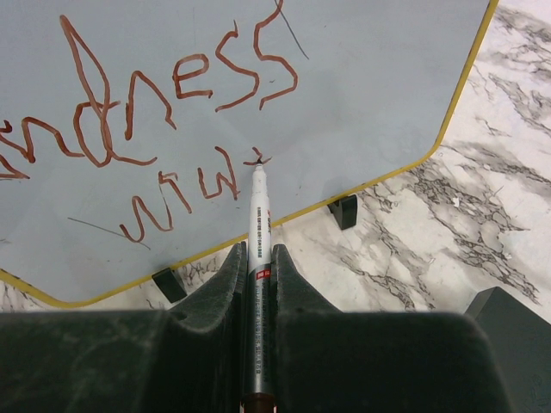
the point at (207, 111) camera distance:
158 millimeters
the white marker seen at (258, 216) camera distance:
156 millimeters
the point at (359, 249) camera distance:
261 millimeters
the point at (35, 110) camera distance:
127 millimeters
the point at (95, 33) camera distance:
113 millimeters
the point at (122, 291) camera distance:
251 millimeters
